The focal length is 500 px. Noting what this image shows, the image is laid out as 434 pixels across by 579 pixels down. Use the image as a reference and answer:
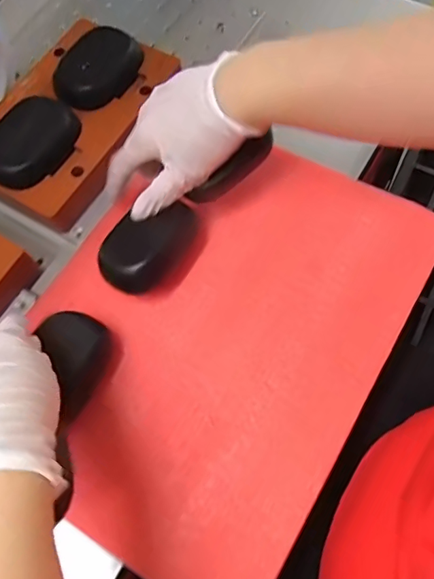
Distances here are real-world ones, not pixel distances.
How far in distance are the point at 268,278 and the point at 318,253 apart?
1.84 inches

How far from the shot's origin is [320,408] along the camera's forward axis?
1.155 feet

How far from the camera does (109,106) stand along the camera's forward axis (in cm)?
45.4

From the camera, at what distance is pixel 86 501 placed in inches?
13.68

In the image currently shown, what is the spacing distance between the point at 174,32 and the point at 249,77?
24.1cm

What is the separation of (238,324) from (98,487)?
155 mm

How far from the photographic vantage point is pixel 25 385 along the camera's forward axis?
10.19 inches

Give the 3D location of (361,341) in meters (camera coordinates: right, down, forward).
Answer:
(0.110, 0.039, 0.371)

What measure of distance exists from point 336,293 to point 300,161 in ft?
0.414

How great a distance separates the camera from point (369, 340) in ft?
1.216

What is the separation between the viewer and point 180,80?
1.176 ft

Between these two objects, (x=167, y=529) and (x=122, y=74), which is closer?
(x=167, y=529)

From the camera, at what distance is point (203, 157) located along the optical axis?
345 millimetres

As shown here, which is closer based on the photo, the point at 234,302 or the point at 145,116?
the point at 145,116

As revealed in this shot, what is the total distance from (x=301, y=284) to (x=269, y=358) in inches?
2.63

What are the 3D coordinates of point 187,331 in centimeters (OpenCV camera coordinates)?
(-2.3, 3.3, 39.0)

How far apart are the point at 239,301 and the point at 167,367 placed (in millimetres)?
77

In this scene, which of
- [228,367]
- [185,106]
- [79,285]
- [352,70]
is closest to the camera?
[352,70]

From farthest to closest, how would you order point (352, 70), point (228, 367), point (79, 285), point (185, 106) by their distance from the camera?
point (79, 285), point (228, 367), point (185, 106), point (352, 70)

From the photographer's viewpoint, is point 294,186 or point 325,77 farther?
point 294,186

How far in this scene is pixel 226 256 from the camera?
412 mm

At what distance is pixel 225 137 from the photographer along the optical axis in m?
0.335

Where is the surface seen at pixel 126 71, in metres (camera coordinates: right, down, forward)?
(-0.081, -0.196, 0.457)
